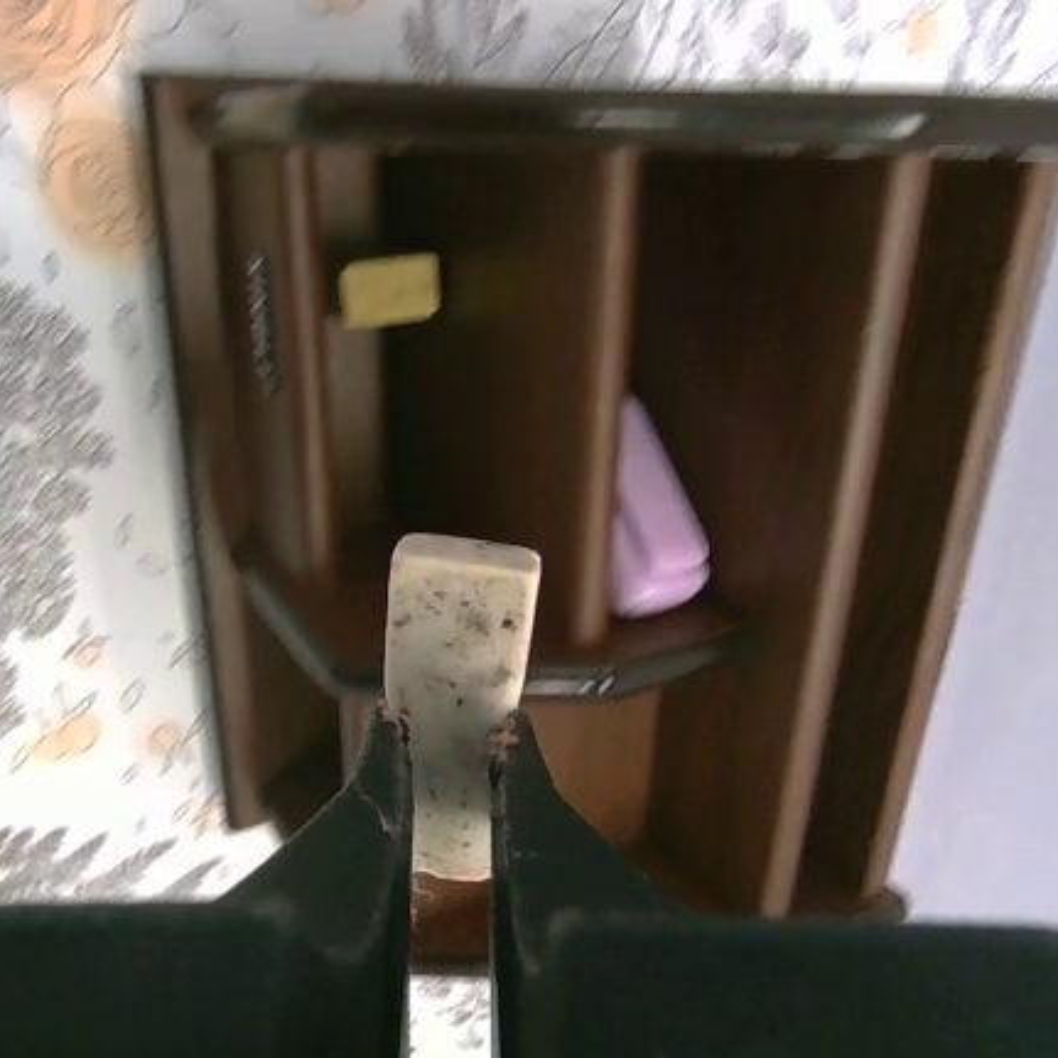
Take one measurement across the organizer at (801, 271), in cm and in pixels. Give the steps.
True span ≈ 17.9 cm
Edge pixels: (189, 489), (979, 510)
Span in pixels = √((979 − 189)² + (510 − 489)²) = 790 px
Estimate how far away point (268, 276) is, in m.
0.19
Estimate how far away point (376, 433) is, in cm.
24.8
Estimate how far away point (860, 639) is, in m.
0.22
